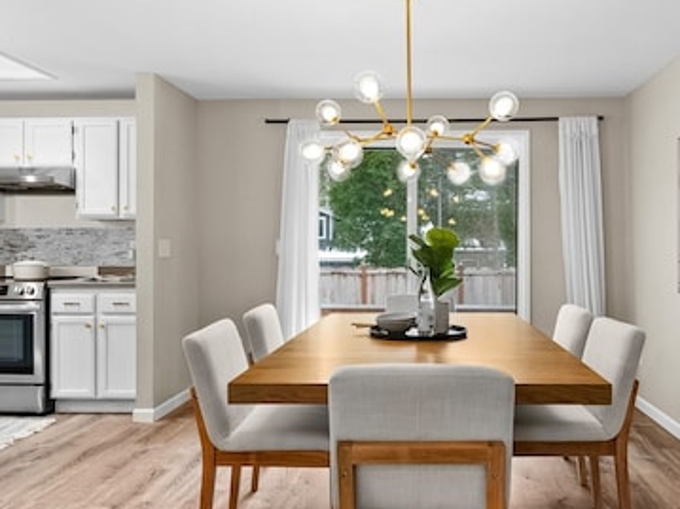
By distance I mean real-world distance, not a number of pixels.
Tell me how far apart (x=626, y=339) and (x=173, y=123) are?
3.81 m

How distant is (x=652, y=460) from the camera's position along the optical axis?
146 inches

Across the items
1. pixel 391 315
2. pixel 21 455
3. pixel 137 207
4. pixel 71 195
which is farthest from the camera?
pixel 71 195

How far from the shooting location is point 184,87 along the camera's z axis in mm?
5335

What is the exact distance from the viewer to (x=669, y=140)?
4.39m

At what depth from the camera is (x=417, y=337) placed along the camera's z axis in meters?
3.00

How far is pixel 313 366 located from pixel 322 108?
1.33m

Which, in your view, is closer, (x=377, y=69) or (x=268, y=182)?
(x=377, y=69)

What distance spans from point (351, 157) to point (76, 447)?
2.45 meters

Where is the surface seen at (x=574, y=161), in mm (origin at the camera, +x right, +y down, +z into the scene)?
(1831, -722, 5282)

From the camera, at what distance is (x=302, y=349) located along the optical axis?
2780 mm

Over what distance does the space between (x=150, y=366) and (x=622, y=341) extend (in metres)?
3.34

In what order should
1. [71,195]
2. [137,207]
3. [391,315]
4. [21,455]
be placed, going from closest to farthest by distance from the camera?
[391,315]
[21,455]
[137,207]
[71,195]

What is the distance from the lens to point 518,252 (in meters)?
5.51

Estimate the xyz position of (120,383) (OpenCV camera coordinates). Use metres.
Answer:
(-1.53, 0.91, 5.09)

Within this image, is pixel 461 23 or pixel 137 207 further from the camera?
pixel 137 207

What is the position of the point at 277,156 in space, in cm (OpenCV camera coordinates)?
(-49, -79, 568)

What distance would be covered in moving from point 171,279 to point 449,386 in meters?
3.72

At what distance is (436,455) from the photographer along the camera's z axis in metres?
1.82

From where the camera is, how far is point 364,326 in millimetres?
3507

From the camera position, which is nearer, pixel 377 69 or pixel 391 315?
pixel 391 315

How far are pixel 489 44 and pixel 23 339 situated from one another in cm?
374

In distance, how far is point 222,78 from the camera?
198 inches
